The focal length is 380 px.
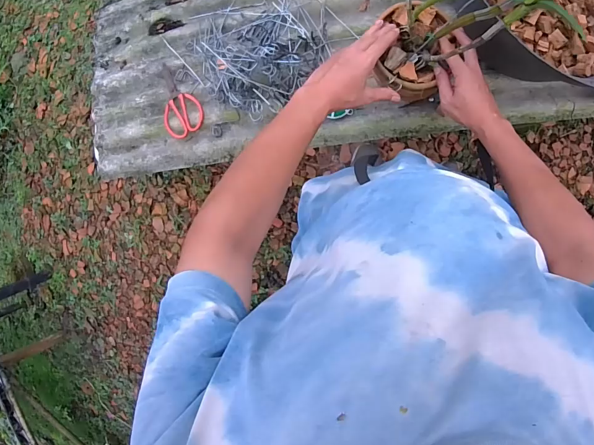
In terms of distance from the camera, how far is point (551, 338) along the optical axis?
190mm

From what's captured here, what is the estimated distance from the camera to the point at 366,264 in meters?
0.297

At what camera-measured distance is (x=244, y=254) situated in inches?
15.54

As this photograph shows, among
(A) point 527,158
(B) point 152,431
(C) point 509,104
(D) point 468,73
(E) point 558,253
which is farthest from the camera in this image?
(C) point 509,104

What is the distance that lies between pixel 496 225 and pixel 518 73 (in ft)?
1.751

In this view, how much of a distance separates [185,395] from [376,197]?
27.5 cm

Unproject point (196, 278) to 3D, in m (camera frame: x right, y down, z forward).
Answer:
(-0.091, 0.051, 0.332)

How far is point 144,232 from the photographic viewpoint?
1.559m

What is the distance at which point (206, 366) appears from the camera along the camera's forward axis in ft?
0.837

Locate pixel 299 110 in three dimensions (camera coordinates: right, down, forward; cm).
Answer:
(0.2, -14.6, 48.2)

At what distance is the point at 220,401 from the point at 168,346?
0.250ft

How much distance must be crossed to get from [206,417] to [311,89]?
16.56 inches

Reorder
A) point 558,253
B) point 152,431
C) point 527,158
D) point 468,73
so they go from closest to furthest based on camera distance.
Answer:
point 152,431, point 558,253, point 527,158, point 468,73

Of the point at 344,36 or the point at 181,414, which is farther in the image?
the point at 344,36

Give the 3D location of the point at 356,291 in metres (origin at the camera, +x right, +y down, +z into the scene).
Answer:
(0.041, 0.049, 0.264)

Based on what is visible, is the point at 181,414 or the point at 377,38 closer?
the point at 181,414

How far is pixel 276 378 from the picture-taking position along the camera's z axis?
219 mm

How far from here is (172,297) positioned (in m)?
0.327

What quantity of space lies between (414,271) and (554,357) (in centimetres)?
12.4

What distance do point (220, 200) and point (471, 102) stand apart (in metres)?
0.370

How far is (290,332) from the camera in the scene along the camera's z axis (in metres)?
0.254

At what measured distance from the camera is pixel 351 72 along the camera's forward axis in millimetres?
489

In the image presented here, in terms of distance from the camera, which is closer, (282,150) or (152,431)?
(152,431)
